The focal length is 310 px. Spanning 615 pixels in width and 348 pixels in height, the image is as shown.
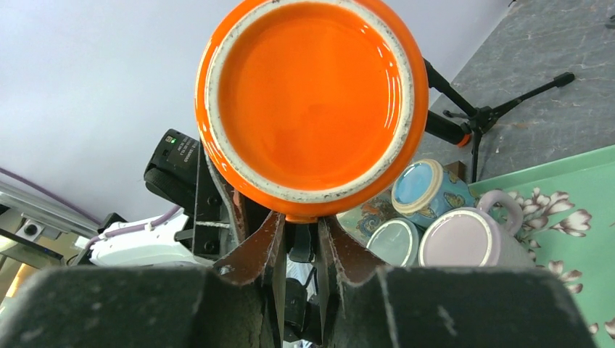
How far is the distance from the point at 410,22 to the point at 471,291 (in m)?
0.76

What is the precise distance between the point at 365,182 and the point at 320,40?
0.05 meters

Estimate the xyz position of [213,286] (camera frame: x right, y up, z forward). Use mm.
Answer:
(-11, -13, 37)

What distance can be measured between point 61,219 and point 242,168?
0.84 metres

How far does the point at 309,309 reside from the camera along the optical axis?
1.786 ft

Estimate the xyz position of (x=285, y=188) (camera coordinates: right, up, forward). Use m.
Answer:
(-0.007, -0.004, 0.105)

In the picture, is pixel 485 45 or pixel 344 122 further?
pixel 485 45

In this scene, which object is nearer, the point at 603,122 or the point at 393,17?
the point at 393,17

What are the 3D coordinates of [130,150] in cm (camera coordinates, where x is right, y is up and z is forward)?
(-38.8, 5.5, 69.1)

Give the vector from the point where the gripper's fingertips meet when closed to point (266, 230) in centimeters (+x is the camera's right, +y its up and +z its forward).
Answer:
(-1.2, -0.2, -4.3)

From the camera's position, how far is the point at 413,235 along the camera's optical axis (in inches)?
16.20

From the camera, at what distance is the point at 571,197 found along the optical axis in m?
0.36

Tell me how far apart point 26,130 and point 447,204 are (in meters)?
0.81

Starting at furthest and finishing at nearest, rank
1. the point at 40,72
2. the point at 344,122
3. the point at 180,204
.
the point at 40,72 → the point at 180,204 → the point at 344,122

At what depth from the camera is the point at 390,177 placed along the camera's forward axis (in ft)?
0.35

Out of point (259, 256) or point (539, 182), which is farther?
point (539, 182)

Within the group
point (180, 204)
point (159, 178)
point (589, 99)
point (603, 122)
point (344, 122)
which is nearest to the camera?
point (344, 122)

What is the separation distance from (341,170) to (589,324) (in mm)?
341

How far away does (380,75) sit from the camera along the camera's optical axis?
0.10 meters

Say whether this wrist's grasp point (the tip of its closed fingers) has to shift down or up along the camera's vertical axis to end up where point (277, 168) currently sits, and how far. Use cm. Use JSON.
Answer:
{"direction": "up", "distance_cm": 1.9}

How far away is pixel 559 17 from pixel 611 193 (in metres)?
0.34

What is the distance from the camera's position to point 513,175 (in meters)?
0.42

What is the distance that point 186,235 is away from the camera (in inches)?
13.62

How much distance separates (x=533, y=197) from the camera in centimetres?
39.2

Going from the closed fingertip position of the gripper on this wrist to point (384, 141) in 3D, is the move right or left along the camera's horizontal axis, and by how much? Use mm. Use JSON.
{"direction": "right", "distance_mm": 28}

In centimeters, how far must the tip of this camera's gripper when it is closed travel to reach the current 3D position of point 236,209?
4.6

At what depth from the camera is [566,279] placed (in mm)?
320
